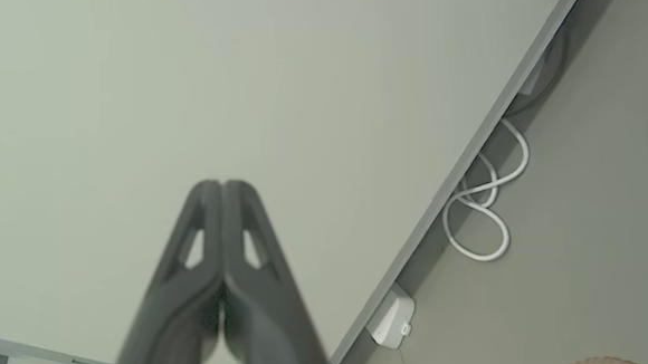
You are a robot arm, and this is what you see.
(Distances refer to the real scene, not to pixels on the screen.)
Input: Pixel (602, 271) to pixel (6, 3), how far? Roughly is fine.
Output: 29 in
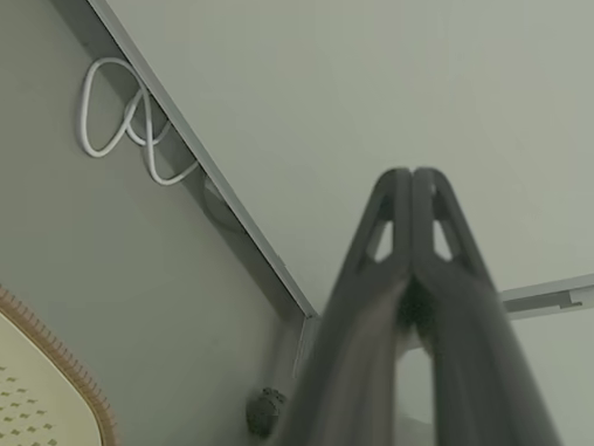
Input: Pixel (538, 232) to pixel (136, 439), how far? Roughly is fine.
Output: 23 in
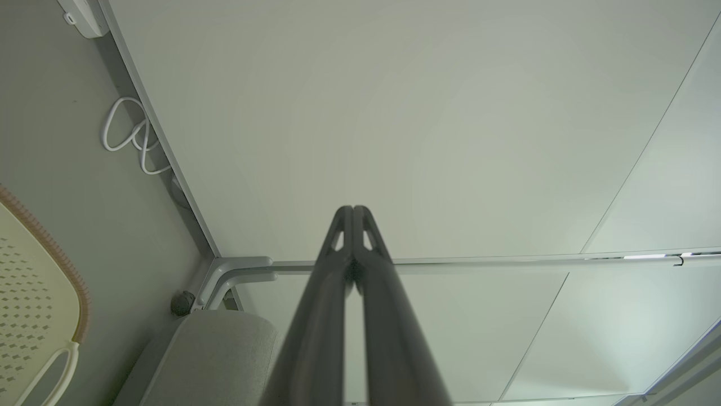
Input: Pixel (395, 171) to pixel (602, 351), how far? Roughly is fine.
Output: 53 in
